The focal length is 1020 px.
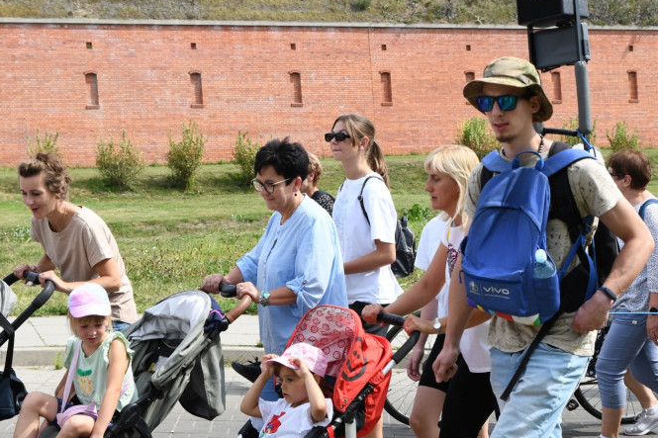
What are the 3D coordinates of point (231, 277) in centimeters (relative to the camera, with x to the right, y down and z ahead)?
(-53, 32, 555)

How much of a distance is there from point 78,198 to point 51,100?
8.31m

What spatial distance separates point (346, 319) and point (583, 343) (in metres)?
1.09

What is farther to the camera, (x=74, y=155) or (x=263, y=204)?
(x=74, y=155)

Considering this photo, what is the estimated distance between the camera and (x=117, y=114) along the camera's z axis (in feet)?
123

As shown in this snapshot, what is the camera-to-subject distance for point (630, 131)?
44.2m

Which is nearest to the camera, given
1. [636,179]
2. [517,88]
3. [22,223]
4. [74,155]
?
[517,88]

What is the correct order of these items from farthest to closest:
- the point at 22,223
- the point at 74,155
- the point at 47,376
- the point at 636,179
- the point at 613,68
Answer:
the point at 613,68 > the point at 74,155 > the point at 22,223 > the point at 47,376 > the point at 636,179

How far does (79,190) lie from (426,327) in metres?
27.3

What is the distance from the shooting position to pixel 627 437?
24.3 feet

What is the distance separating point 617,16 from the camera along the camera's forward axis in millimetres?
46035

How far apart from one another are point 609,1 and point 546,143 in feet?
146

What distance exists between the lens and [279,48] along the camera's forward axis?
130ft

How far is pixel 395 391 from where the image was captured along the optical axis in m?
7.88

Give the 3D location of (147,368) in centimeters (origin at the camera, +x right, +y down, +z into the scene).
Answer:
(-94, 78, 528)

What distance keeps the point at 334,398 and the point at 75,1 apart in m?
36.8

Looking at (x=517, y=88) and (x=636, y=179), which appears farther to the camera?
(x=636, y=179)

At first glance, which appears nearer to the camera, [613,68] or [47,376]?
[47,376]

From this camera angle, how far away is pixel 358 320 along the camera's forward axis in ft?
15.4

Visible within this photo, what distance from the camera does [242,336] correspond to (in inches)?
437

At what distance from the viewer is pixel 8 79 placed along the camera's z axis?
3606 cm

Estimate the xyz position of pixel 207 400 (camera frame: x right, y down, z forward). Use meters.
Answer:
(-0.62, 0.93, 5.15)

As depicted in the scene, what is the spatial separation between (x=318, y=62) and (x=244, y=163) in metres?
8.32
